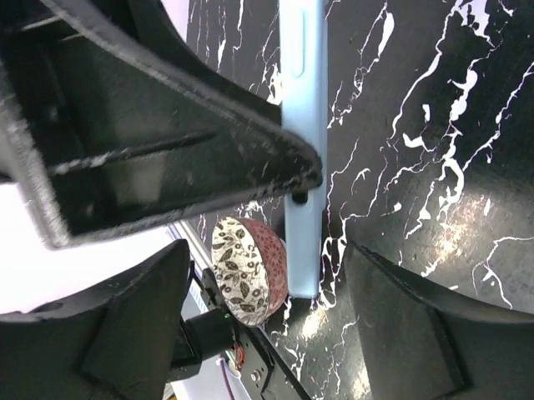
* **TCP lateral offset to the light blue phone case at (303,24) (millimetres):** 11 right
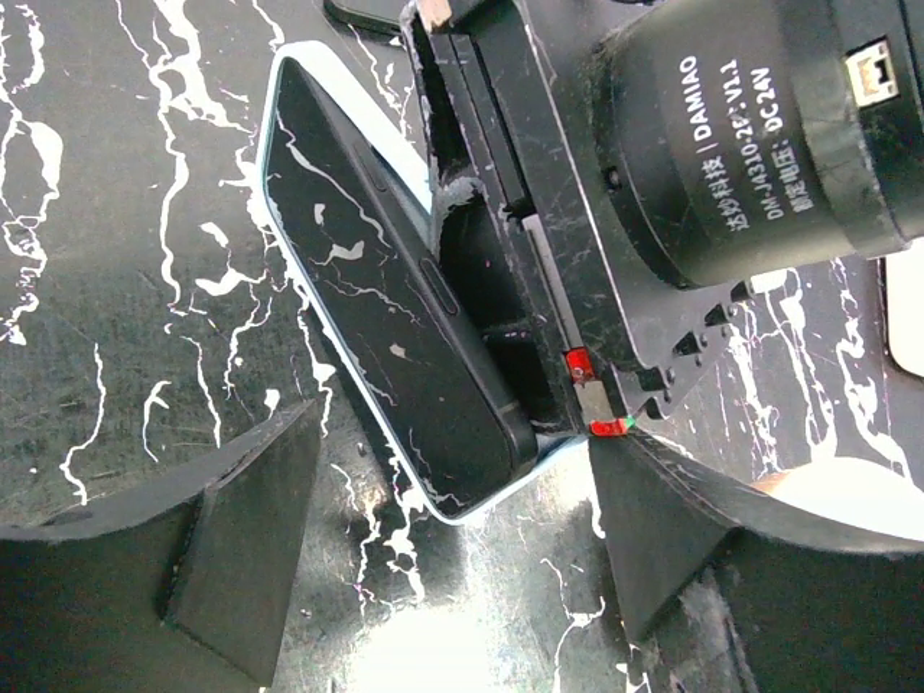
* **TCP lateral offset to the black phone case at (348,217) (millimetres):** 32 left
